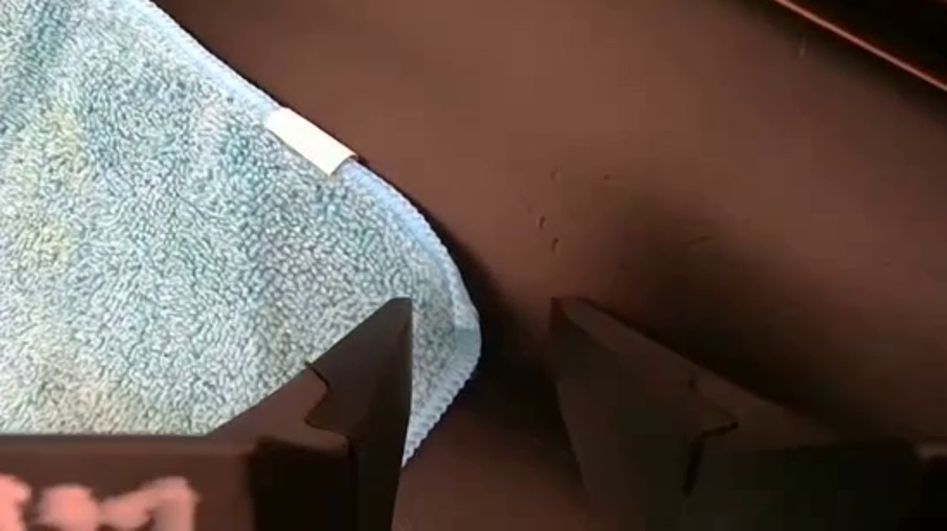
Query: What forward distance along the gripper's axis separates the fingertips from the towel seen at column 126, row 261? Give it in m.
Result: 0.032
Query: The gripper should point straight at the small white tag. How far must it move in each in-plane direction? Give it in m.
Result: left 0.034 / up 0.027
Query: How big is the sideways gap from the hand to the towel, and which way? Give it in m.
Result: left 0.087
Query: If the hand keeps moving straight where it points, how far until the fingertips are level with the small white tag? Give it in m.
Result: 0.026
